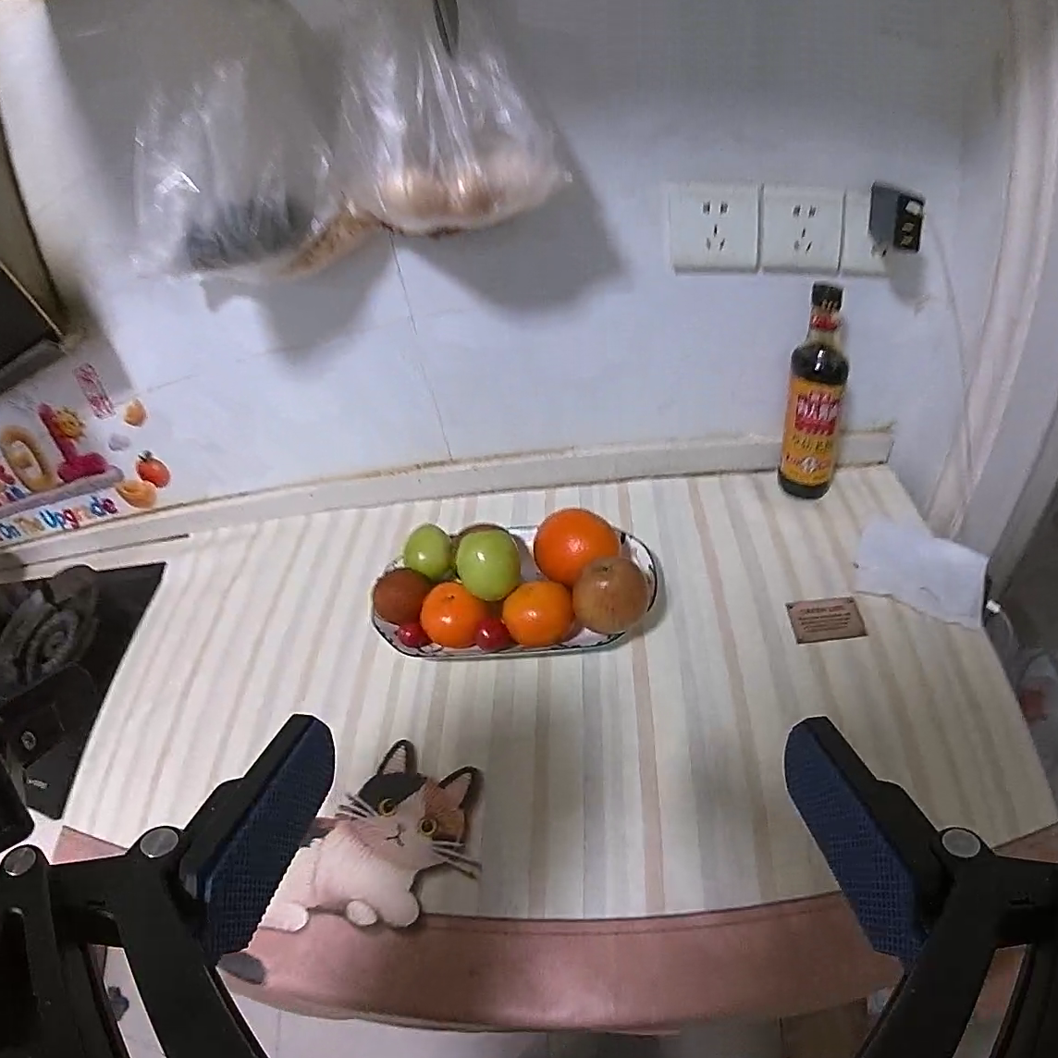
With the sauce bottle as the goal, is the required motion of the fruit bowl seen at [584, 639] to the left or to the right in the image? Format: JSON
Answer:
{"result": "right"}
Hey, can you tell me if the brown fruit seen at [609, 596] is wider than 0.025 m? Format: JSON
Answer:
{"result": true}
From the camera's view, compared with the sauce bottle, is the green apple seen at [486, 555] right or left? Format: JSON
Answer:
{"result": "left"}
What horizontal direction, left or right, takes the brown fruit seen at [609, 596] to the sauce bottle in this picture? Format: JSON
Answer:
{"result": "right"}
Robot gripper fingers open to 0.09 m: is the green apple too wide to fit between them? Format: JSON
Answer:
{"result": false}
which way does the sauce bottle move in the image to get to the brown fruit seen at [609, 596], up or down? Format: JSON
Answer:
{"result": "down"}
